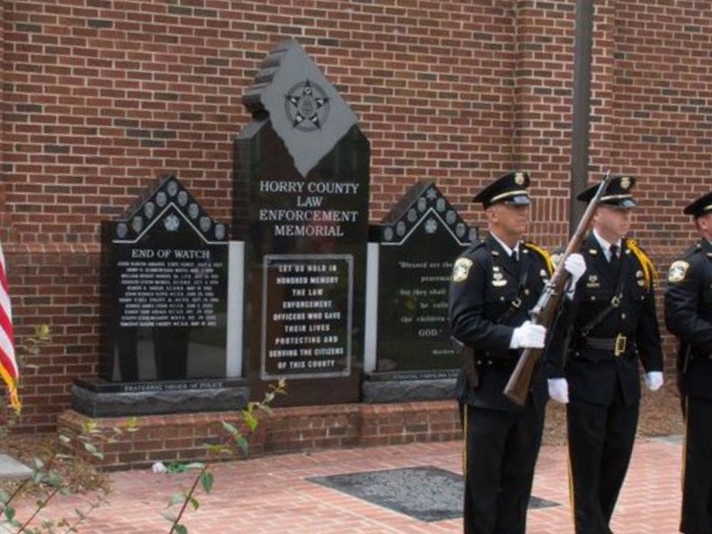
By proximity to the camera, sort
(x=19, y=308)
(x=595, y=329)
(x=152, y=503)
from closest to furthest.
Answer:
(x=595, y=329), (x=152, y=503), (x=19, y=308)

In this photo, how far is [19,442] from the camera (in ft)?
31.2

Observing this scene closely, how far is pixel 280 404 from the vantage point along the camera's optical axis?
32.4 ft

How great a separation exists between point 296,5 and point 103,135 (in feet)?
6.50

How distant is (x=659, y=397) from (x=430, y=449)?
3.07 meters

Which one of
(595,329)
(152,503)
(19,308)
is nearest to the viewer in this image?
(595,329)

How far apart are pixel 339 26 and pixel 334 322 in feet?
8.63

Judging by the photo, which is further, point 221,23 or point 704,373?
point 221,23

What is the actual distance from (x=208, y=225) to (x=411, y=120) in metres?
2.68

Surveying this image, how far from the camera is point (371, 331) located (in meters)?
10.3

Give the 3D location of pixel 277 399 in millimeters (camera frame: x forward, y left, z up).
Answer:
(9817, 579, -980)

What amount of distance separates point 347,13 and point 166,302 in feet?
10.4

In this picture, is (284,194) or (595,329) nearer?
(595,329)

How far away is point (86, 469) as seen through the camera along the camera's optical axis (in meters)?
7.23

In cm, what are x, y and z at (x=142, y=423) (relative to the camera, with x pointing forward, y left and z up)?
(909, 146, -107)

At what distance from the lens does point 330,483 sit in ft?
29.0

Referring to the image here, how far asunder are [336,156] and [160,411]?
2314 millimetres

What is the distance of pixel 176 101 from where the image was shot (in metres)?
10.3

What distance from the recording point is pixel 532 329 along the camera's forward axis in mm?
6060

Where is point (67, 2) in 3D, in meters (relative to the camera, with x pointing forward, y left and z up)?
(9.84, 2.14, 1.96)

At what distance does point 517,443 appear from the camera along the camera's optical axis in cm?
639

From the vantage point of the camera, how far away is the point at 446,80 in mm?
11678

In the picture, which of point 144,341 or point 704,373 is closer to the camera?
point 704,373
